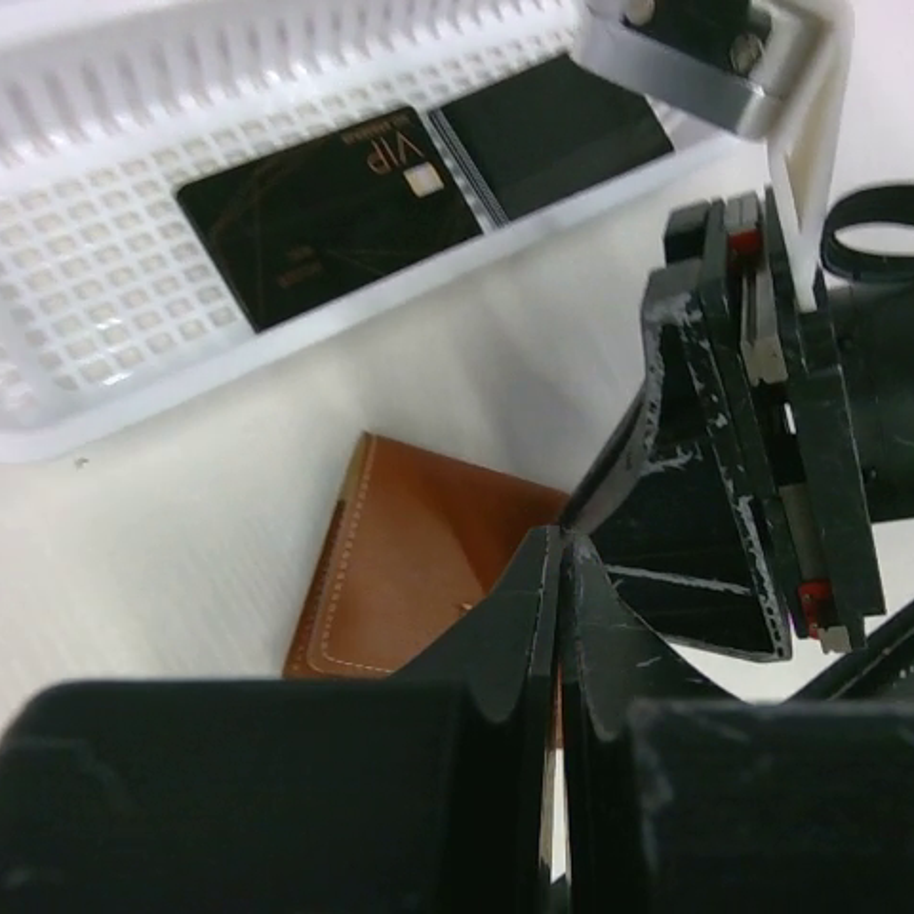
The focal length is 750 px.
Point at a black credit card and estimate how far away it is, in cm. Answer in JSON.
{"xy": [317, 219], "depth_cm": 23.9}
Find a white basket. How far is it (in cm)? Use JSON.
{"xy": [88, 315], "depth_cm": 21.3}
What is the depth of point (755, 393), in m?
0.149
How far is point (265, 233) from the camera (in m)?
0.232
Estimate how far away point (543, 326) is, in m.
0.272
